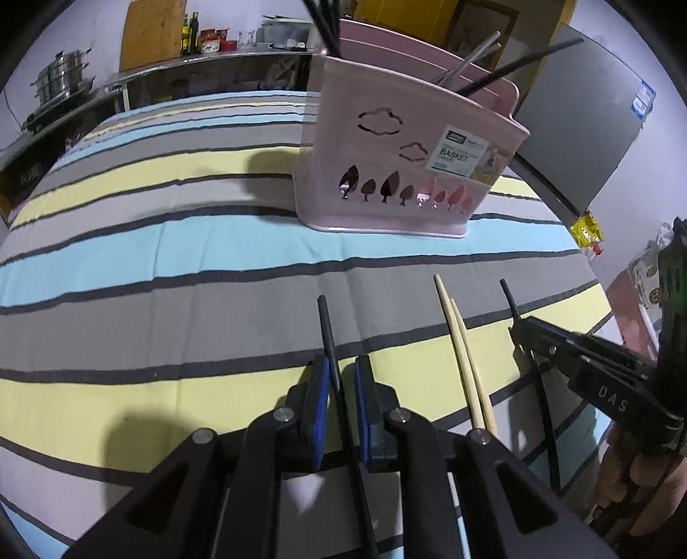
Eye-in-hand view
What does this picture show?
A dark gripper reaches toward a chopstick on a striped tablecloth, with more chopsticks, a pink basket and a second gripper held by a hand nearby.
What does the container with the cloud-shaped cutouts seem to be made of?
It seems to be made of plastic.
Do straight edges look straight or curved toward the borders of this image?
Curved, like a wide-angle lens
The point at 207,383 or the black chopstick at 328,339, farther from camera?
black chopstick at 328,339
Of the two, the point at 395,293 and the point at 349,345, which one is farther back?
point at 395,293
